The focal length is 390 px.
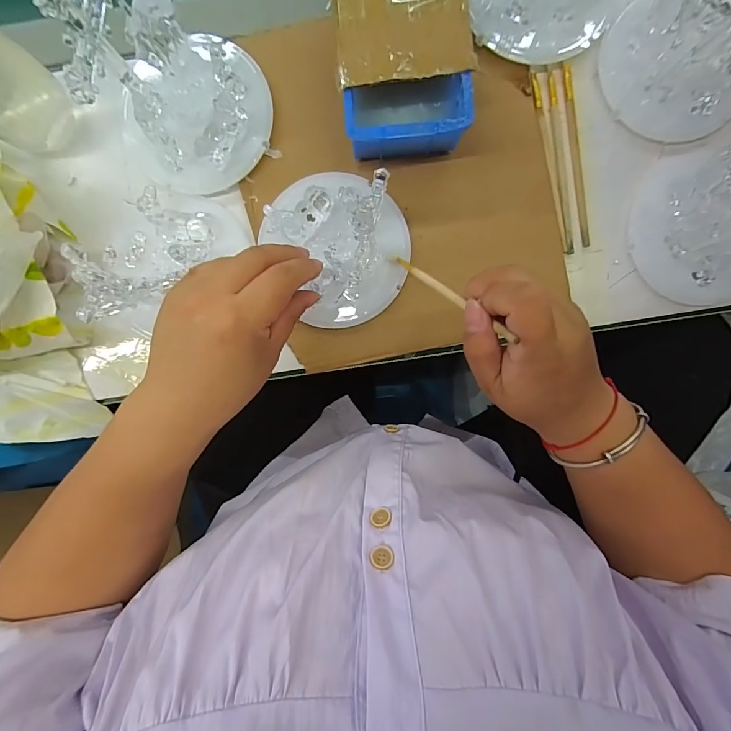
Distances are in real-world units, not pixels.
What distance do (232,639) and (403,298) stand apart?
267 millimetres

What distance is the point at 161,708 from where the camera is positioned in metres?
0.169

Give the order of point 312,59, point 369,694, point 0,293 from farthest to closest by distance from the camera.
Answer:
1. point 312,59
2. point 0,293
3. point 369,694

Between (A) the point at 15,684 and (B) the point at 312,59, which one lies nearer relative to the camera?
(A) the point at 15,684

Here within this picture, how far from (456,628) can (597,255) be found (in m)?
0.323

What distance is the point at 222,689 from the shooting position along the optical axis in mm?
174

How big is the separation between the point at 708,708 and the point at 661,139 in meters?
0.413

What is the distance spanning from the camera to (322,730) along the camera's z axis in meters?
0.169

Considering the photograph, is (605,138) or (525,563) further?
(605,138)

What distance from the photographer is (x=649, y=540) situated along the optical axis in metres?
0.250

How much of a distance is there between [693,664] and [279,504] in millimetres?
237

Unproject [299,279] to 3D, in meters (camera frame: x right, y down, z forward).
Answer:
(-0.038, -0.050, 0.226)

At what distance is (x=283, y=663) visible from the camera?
0.179 m

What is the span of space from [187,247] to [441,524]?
262 mm

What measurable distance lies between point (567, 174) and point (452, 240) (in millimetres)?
118

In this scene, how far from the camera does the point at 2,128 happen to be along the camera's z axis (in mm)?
295

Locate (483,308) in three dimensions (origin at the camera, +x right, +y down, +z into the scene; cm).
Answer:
(6.6, -3.2, 21.7)

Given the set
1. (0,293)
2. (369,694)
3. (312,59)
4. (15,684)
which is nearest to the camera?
(369,694)

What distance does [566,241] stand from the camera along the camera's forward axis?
1.137 feet

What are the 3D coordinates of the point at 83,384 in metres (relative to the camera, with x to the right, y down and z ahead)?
(-0.253, 0.017, 0.349)

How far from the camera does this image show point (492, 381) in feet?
0.752

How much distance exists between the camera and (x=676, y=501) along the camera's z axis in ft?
0.839

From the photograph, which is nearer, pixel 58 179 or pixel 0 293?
pixel 0 293
